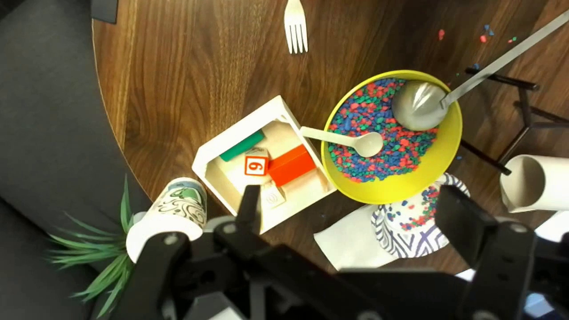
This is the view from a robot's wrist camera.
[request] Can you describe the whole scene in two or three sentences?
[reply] A dark wooden table holds a yellow bowl of small red, blue and green pieces, with a large metal spoon and a smaller pale spoon resting in it. Beside the bowl is a white-edged box of colored blocks, along with a fork, cups, a patterned dish and a spiky green plant. Black gripper parts fill the bottom of the view, and a dark grey surface shows at the left.
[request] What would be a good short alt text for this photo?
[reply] A robot's view of a wooden table with a yellow bowl of colorful pieces, a box of blocks, spoons, a fork and cups.
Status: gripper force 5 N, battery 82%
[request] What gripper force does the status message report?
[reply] 5 N
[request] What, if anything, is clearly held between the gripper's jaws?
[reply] Nothing that can be seen
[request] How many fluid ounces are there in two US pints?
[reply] Two US pints contain 32 US fluid ounces.
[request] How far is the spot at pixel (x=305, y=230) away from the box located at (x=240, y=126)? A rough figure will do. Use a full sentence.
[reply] A straight line from the spot at pixel (x=305, y=230) to the box located at (x=240, y=126) would be 21 centimetres long.
